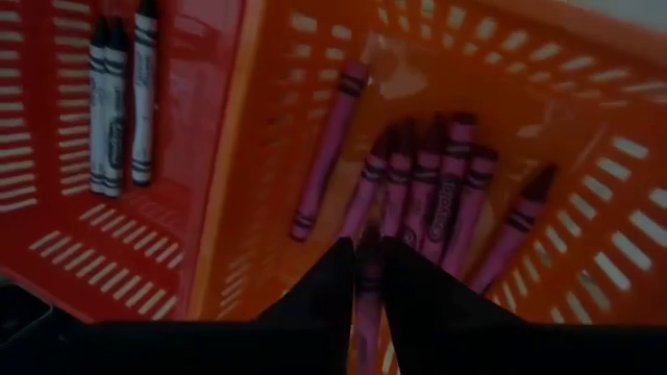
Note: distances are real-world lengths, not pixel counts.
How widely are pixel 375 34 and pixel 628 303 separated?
103mm

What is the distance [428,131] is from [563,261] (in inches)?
2.33

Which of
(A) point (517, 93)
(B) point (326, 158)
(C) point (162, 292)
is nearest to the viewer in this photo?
(A) point (517, 93)

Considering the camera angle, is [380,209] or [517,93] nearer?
[517,93]

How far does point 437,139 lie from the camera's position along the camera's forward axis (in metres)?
0.12

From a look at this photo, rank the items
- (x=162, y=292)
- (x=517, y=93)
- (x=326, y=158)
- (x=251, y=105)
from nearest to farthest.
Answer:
(x=251, y=105) < (x=517, y=93) < (x=326, y=158) < (x=162, y=292)

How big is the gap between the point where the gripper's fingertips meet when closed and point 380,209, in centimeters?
3.1

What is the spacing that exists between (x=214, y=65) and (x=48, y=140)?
0.09m

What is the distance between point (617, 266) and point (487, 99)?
0.196 ft

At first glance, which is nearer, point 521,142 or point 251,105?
point 251,105

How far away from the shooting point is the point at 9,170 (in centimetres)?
14.6

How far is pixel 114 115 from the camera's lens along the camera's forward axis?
0.521 feet

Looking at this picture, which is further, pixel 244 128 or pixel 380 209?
pixel 380 209

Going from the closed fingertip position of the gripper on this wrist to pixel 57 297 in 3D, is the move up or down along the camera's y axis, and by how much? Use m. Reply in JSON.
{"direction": "down", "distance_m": 0.028}

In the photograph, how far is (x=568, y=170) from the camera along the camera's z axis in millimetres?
111

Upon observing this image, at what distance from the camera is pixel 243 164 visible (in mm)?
95

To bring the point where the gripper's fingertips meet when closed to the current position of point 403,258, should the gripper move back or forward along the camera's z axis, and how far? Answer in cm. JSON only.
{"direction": "back", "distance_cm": 2.4}

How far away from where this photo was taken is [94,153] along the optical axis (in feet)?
0.56

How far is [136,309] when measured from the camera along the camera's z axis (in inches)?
5.93

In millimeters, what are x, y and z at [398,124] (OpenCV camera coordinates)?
(23, -23, 124)

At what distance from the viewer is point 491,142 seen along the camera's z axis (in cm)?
11.6

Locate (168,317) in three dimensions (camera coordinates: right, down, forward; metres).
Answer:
(-0.076, 0.058, 0.152)

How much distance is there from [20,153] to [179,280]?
88 millimetres

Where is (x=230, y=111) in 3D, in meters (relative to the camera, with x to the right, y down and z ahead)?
(-0.026, -0.019, 0.082)

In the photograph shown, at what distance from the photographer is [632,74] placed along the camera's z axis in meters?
0.07

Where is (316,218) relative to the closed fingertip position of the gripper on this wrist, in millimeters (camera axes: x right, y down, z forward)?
(-19, -6, 39)

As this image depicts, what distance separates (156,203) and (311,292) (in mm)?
143
